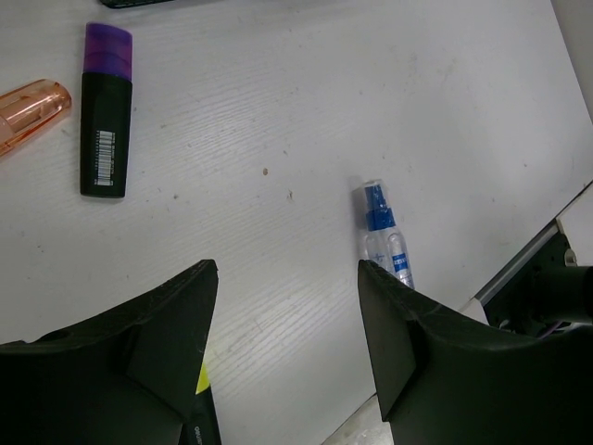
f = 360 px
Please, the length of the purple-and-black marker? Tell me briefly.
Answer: Probably 10.6 centimeters.
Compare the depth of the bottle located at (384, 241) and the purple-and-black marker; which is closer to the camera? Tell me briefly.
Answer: It's the purple-and-black marker.
